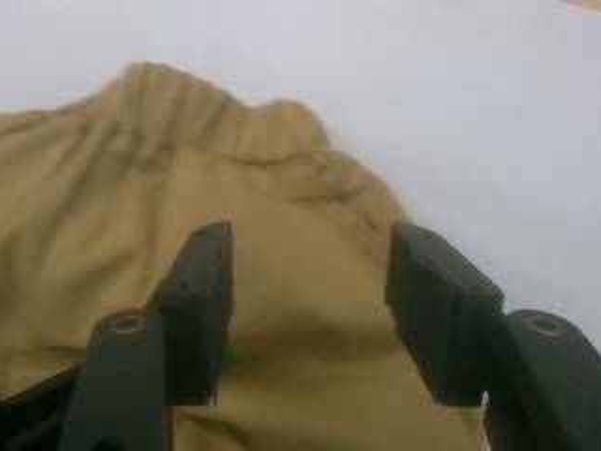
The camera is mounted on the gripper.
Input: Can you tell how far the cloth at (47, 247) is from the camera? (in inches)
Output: Roughly 6.8 in.
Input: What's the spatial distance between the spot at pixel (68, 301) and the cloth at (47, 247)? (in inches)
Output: Roughly 1.1 in.
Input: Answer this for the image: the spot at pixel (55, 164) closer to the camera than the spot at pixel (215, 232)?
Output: No.
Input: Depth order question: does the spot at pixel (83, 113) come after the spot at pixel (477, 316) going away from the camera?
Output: Yes.
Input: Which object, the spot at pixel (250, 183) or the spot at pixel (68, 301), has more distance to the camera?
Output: The spot at pixel (250, 183).
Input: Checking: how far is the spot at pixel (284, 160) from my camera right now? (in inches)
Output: Roughly 8.2 in.
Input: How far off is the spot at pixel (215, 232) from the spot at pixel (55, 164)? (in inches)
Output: Roughly 5.3 in.
